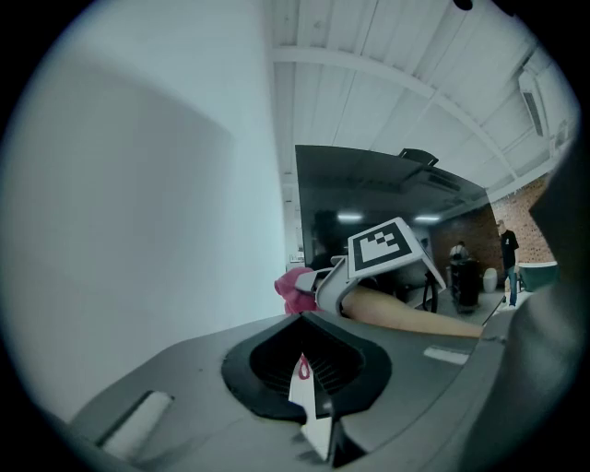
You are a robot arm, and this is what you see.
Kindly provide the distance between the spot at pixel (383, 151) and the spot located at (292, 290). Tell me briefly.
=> About 237.9 cm.
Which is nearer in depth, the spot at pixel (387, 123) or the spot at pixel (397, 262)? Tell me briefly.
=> The spot at pixel (397, 262) is nearer the lens.
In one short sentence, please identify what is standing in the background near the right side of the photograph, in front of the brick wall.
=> It is a person.
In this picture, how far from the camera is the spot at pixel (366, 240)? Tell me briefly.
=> That's 14.3 cm.
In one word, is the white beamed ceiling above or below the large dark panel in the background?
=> Above.
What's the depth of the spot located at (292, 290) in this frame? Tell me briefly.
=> Depth: 22.6 cm.
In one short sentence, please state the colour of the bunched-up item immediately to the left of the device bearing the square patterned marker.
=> The bunched-up item is pink.
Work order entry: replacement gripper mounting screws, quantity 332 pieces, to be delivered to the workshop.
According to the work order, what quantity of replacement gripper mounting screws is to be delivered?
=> 332 pieces.
